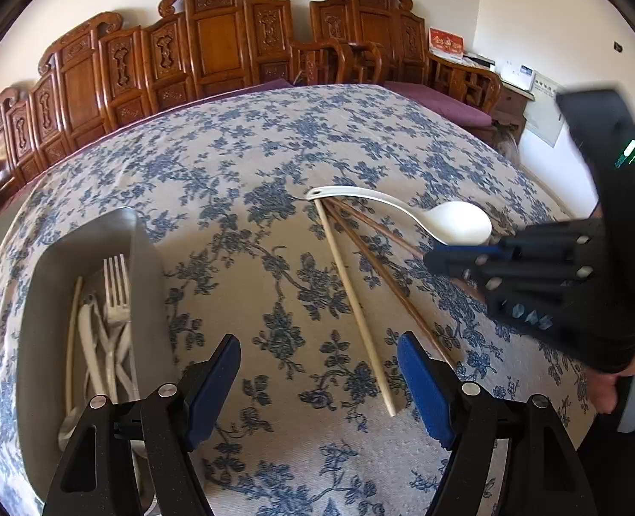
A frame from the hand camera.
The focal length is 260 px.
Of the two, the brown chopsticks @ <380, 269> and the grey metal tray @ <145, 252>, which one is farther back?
The brown chopsticks
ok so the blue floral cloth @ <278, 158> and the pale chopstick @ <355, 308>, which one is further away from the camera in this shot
The blue floral cloth
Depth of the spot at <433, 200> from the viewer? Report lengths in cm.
Approximately 25.9 cm
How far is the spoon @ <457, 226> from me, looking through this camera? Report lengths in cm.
Approximately 21.3 cm
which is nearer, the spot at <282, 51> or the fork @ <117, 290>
The fork @ <117, 290>
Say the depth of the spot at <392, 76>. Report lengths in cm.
Approximately 116.5 cm
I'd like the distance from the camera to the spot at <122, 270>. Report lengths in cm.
Approximately 16.6 cm
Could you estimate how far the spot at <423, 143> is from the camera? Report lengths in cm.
Approximately 35.6 cm
